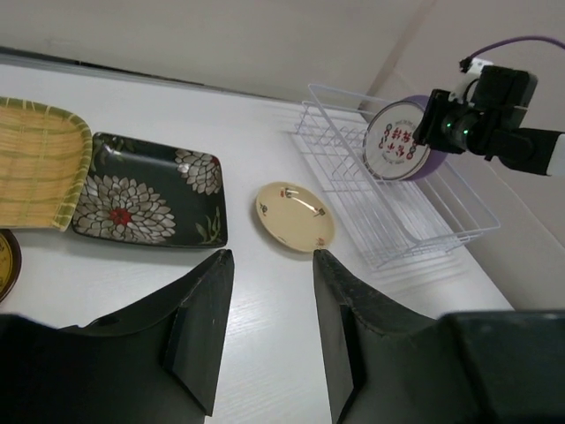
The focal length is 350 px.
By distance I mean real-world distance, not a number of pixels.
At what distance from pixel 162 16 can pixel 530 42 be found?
735 mm

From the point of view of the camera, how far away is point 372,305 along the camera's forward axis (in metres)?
0.08

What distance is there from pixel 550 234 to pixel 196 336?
0.87m

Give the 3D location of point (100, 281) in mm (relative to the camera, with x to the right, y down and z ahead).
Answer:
(-211, 74, 391)

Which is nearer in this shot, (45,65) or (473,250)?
(45,65)

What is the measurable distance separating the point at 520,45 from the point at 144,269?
85.1cm

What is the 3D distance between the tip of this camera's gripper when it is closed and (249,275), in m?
0.35

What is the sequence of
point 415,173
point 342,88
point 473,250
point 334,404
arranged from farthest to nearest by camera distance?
point 342,88
point 473,250
point 415,173
point 334,404

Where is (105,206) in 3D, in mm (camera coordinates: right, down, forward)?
(-231, -14, 442)

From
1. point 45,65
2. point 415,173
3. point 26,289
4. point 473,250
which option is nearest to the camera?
point 26,289

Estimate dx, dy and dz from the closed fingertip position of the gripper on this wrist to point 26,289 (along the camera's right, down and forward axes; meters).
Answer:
(-0.261, 0.059, 0.204)

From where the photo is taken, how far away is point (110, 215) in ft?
1.43

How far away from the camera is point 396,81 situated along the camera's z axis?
98.1 cm

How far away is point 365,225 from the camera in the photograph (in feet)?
2.25

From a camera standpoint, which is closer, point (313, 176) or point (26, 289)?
point (26, 289)

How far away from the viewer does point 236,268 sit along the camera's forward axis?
48.6cm

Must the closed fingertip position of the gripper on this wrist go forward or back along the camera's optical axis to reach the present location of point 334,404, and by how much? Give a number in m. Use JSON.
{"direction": "back", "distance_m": 0.063}

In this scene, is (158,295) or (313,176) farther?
(313,176)

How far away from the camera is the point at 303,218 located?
610 millimetres

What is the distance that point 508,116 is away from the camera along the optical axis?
0.47m

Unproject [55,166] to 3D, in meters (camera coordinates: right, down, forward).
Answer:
(-0.296, -0.065, 0.440)

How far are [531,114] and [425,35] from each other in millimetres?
338

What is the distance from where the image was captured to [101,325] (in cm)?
6.9

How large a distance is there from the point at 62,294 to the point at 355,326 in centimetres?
39.5

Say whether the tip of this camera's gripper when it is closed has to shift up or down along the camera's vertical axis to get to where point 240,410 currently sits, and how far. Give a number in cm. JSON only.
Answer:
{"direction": "down", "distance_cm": 19.4}

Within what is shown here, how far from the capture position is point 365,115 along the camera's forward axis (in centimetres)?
104.5

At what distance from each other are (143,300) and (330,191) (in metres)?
0.64
